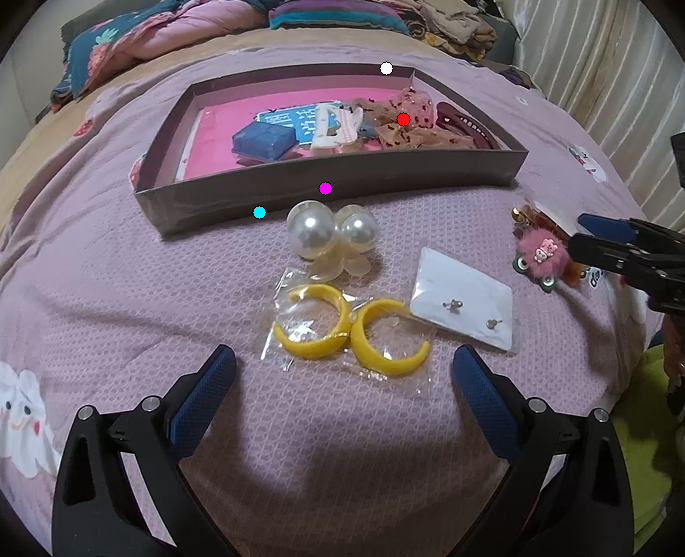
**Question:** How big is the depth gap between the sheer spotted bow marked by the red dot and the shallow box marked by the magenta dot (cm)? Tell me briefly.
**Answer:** 4.0 centimeters farther.

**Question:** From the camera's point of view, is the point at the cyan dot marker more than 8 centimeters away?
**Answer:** Yep.

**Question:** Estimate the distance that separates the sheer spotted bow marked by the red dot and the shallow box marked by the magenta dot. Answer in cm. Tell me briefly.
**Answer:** 11.0 centimeters or so.

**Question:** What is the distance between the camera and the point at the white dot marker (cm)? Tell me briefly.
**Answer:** It's about 27.9 centimeters away.

